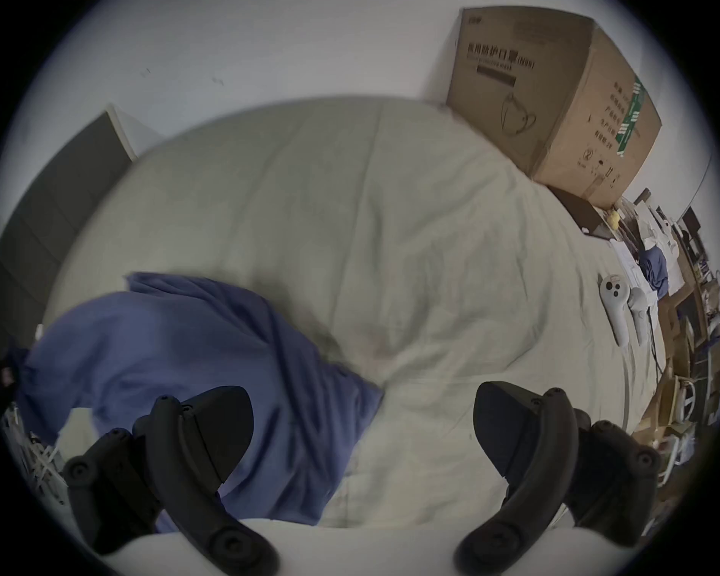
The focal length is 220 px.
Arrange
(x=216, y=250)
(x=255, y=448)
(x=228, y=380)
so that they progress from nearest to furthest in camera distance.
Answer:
(x=255, y=448), (x=228, y=380), (x=216, y=250)

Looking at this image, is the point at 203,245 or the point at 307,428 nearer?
the point at 307,428

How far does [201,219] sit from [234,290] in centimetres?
14.2

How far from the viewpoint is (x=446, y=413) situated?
0.145 meters

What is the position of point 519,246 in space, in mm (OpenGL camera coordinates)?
(211, 55, -234)

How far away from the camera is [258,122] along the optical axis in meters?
0.391

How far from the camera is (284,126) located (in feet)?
1.206

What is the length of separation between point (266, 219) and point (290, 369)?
170mm

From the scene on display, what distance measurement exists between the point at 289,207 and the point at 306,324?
146mm

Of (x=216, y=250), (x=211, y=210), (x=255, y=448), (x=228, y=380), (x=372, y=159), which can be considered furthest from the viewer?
(x=372, y=159)

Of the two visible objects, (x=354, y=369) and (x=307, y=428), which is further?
(x=354, y=369)

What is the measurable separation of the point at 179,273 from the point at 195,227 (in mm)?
71

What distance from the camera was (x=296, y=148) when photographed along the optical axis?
0.310 meters

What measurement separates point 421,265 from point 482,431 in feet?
0.526

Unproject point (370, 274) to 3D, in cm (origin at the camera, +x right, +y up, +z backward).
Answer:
(1.0, 1.2, -19.9)

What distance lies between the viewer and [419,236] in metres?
0.225

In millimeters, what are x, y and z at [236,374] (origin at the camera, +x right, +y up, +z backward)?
(-96, -67, -142)

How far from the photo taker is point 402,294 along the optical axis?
19.2cm

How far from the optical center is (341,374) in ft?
0.505

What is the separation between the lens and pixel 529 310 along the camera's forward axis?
7.55 inches

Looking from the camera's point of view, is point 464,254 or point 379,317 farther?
point 464,254

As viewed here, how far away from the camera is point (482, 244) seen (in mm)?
228

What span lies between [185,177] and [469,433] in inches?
21.74
